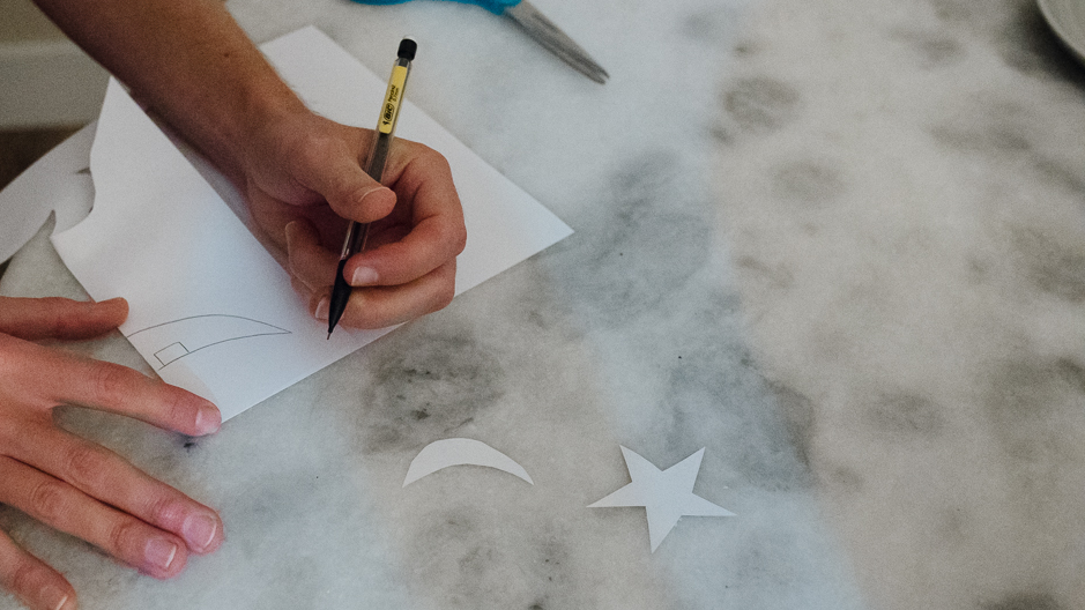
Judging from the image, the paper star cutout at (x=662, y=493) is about 0.06 metres long.
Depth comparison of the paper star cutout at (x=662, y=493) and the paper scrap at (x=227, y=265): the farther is the paper scrap.
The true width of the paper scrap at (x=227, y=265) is 0.22 metres.
